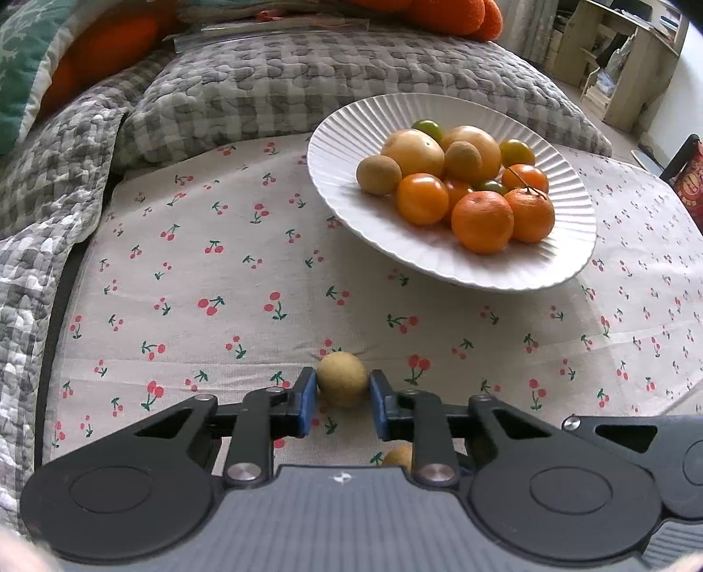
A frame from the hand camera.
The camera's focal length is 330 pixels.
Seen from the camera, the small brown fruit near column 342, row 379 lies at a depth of 143 millimetres.
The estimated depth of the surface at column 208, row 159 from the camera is 255 millimetres.
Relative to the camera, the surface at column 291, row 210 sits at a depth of 229 millimetres.
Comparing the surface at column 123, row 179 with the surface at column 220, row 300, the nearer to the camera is the surface at column 220, row 300.
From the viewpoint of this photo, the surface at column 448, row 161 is 194 millimetres away.
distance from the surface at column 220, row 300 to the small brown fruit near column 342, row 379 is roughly 96 millimetres
